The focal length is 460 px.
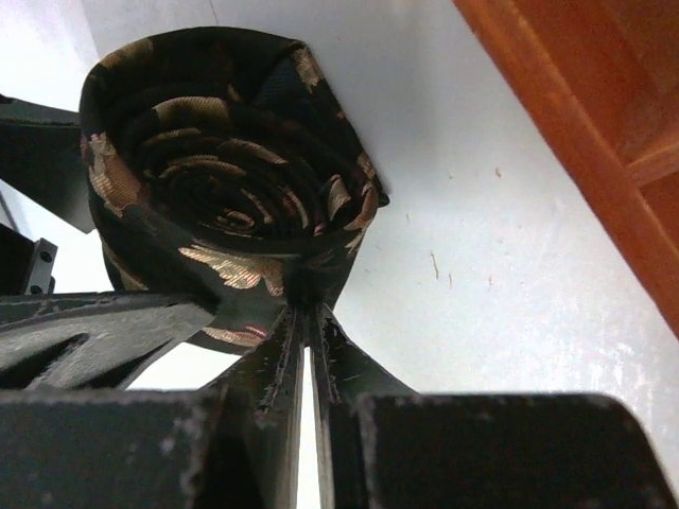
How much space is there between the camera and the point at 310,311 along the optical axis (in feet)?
0.426

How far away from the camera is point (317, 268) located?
0.134m

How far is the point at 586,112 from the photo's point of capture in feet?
0.211

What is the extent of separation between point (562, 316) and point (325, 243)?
0.070 metres

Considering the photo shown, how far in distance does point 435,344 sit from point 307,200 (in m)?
0.069

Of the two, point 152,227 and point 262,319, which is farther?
point 262,319

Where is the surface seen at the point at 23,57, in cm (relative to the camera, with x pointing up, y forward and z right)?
(12.3, 27.0, -19.8)

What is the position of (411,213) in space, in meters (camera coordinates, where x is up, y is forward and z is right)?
(0.013, 0.148, 0.022)

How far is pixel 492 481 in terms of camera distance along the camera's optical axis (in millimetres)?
31

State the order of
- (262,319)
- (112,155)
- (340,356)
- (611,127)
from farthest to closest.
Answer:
(262,319)
(112,155)
(340,356)
(611,127)

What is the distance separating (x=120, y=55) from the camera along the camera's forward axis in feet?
0.435

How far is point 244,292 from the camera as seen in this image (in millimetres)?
133

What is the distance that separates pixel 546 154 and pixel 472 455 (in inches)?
3.99

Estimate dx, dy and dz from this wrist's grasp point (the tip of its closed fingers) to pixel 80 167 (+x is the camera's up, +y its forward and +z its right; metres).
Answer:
(0.054, 0.032, -0.096)

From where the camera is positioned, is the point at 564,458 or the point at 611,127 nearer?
the point at 564,458

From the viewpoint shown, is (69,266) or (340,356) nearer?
(340,356)

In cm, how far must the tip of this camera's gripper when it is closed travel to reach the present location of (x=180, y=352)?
20.5

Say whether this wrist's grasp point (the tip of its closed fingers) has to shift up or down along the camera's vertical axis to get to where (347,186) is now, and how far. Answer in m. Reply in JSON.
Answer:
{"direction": "up", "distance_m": 0.040}

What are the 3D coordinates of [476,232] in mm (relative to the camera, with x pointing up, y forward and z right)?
(6, 137, 40)

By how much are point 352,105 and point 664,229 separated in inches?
3.86

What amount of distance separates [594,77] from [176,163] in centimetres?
11.3

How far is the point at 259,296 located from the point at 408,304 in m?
0.058

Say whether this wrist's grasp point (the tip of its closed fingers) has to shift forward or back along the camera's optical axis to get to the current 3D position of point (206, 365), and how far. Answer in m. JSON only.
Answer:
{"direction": "forward", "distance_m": 0.154}

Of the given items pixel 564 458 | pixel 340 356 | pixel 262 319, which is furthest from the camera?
pixel 262 319

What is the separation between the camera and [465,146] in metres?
0.127

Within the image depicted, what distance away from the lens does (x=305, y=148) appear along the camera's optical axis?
14.8 cm

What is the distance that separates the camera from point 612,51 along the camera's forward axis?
8.5 cm
